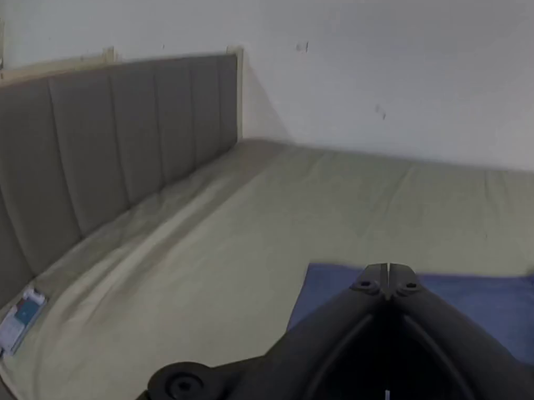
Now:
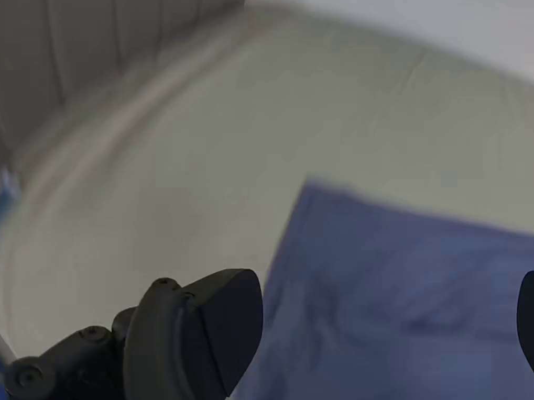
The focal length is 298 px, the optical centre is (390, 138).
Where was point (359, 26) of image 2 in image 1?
[344, 154]
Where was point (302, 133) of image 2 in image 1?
[297, 268]
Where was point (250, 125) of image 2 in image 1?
[250, 266]
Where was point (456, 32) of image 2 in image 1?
[434, 143]
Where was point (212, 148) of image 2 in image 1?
[218, 288]
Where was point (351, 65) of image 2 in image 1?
[338, 197]
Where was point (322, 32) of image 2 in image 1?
[310, 166]
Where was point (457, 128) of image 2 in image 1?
[442, 239]
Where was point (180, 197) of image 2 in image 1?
[194, 330]
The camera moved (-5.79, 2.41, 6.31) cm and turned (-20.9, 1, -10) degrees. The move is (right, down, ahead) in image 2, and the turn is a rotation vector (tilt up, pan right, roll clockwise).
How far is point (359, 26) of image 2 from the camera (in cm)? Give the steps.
Match in image 1: (344, 154)
Lens distortion: too large to triangulate
Depth by eye ~ 100.4 cm
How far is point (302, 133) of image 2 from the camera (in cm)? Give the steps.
Match in image 1: (297, 268)
Lens distortion: too large to triangulate
Depth by eye ~ 48.7 cm
